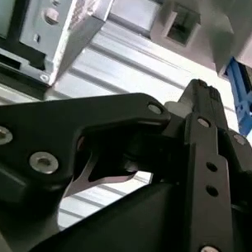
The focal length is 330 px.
(1) If I'm looking through this camera, how far away is the spot at pixel <59, 198>? (Unit: centimetres)
Solution: 7.8
(2) What depth would a depth sensor at the camera report for the spot at pixel <195, 149>? (Unit: centimetres)
Solution: 9.7
(3) Distance of the spot at pixel <157, 131> from the lens? (Unit: centimetres)
Solution: 11.1
(4) The spot at pixel <71, 63> — depth? (Unit: centimetres)
Solution: 25.6
(5) Can you tell me whether the spot at pixel <11, 46> or the spot at pixel <129, 141> is closer to the camera?
Solution: spot at pixel <129, 141>
(6) Distance of the spot at pixel <59, 198> relative to the spot at pixel <11, 46>? (Unit: centimetres)
Solution: 15.9
